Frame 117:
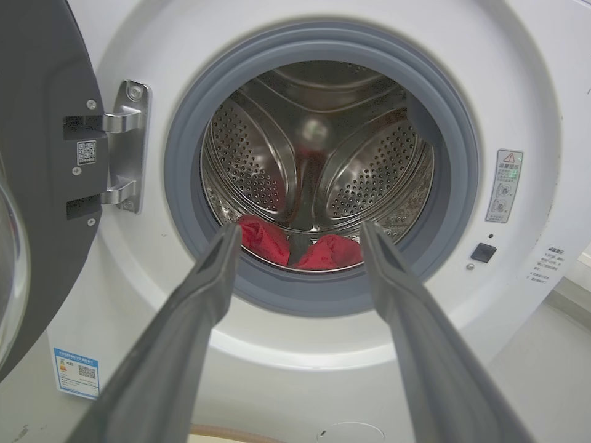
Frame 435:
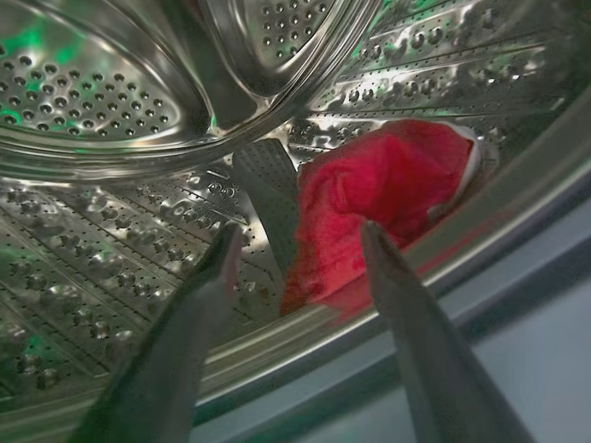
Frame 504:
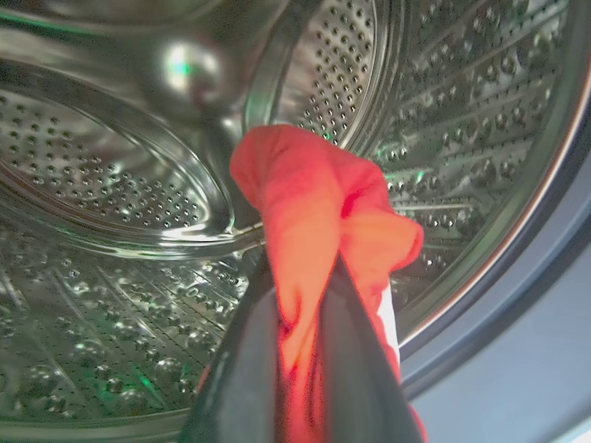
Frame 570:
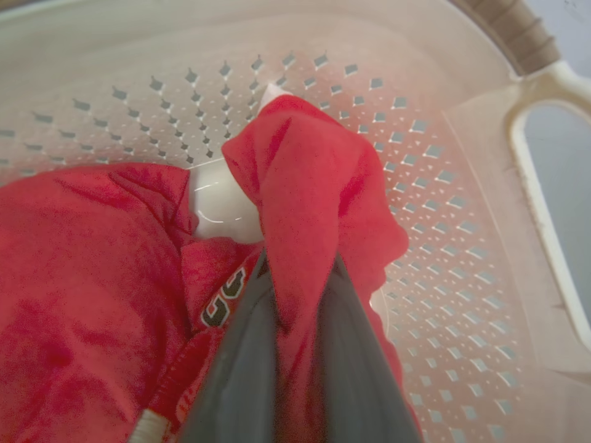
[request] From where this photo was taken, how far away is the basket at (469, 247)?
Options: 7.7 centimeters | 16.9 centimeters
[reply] 16.9 centimeters
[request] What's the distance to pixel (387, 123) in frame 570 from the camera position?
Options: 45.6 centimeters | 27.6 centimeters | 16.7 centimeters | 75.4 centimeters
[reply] 16.7 centimeters
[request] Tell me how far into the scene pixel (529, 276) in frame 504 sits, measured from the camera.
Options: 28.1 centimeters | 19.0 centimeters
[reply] 19.0 centimeters
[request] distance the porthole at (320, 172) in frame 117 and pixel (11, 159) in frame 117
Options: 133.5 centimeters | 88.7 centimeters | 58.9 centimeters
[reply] 58.9 centimeters
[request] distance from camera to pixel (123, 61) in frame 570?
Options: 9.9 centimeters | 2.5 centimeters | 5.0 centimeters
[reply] 9.9 centimeters
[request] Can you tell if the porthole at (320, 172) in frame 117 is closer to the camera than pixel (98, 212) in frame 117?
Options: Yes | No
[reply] No
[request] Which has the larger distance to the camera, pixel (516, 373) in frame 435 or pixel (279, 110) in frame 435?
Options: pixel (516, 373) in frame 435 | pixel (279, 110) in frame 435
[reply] pixel (279, 110) in frame 435
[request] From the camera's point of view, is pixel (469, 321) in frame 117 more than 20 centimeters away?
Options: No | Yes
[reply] Yes
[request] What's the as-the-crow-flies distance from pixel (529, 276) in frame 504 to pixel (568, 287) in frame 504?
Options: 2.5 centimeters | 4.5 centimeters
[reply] 2.5 centimeters
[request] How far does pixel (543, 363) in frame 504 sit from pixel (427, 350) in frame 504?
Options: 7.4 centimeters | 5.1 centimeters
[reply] 7.4 centimeters
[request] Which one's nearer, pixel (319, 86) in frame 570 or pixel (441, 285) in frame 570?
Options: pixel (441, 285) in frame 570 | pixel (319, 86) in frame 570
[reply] pixel (319, 86) in frame 570
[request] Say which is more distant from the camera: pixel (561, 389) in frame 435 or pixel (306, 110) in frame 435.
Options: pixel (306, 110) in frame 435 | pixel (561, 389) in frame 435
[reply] pixel (306, 110) in frame 435
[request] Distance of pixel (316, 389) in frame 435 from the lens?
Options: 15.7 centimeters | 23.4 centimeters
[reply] 15.7 centimeters
